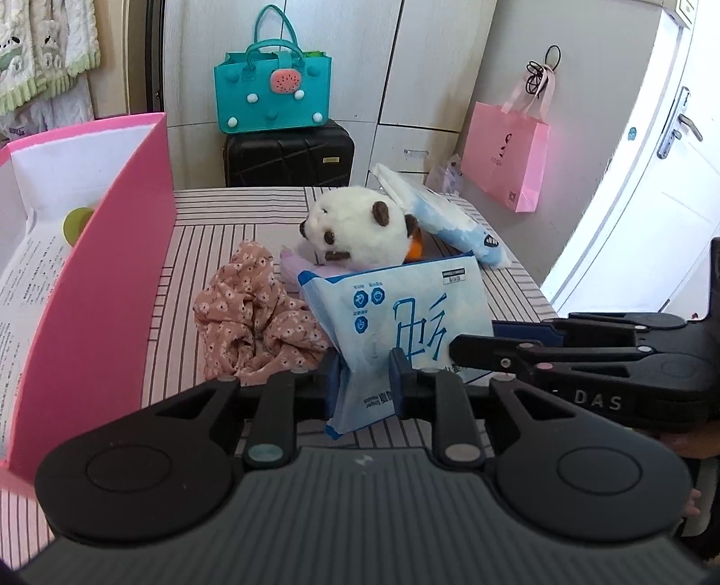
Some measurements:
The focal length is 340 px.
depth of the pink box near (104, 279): 5.2 inches.
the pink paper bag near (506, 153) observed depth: 33.6 inches.
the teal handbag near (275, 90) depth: 28.3 inches.
